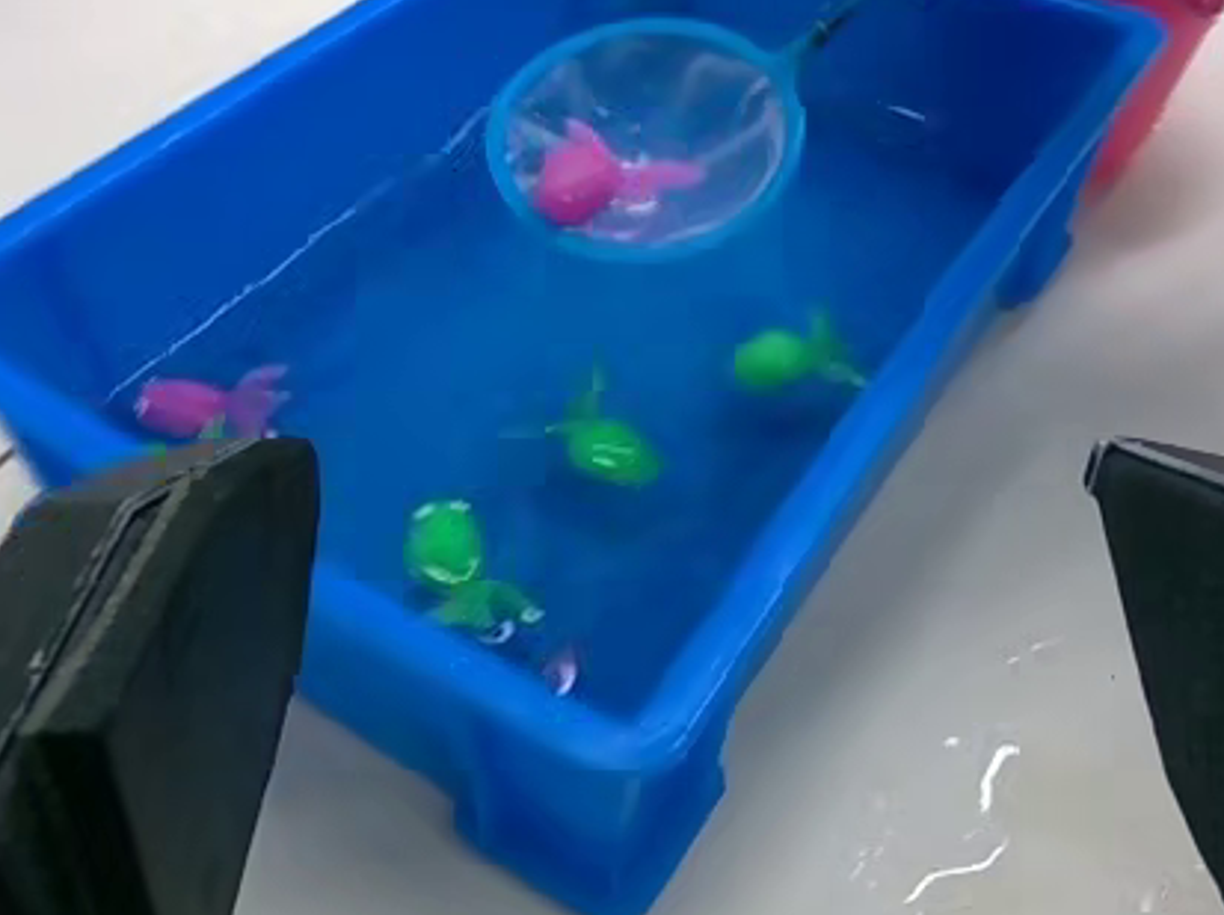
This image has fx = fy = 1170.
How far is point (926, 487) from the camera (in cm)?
31.1
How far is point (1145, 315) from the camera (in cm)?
36.4
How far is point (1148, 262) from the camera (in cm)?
37.9
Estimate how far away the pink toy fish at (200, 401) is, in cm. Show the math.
Physical size ≈ 3.6 cm
Edge pixels: (137, 401), (285, 401)
Size in the image = 285 - 137 = 148 px
Depth = focal length × physical size / size in the image = 1170 × 3.6 / 148 = 28.5 cm
